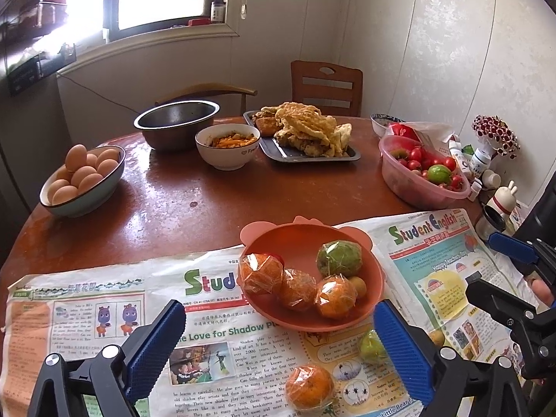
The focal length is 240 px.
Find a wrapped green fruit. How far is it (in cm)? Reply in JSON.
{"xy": [339, 258], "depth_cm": 24.1}
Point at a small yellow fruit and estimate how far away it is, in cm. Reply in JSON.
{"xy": [357, 287], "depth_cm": 23.7}
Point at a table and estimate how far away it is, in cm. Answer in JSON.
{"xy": [201, 194], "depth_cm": 35.4}
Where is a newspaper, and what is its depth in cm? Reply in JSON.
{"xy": [85, 321], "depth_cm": 19.1}
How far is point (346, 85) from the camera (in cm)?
107.0
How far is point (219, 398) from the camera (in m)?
0.171
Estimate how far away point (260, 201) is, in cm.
35.3
